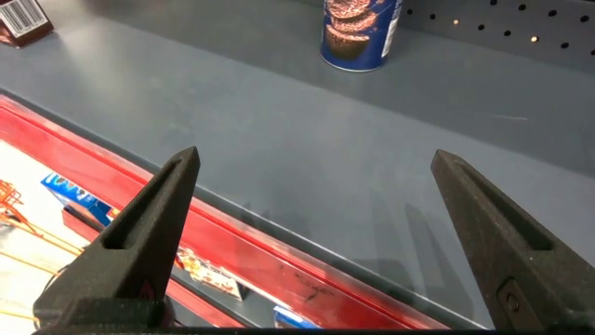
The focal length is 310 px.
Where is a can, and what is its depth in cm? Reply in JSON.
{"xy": [360, 20], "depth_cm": 25.5}
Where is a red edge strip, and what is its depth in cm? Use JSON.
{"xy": [329, 297], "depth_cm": 17.5}
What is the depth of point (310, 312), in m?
0.190
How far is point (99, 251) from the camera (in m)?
0.073
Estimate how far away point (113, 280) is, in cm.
6.5
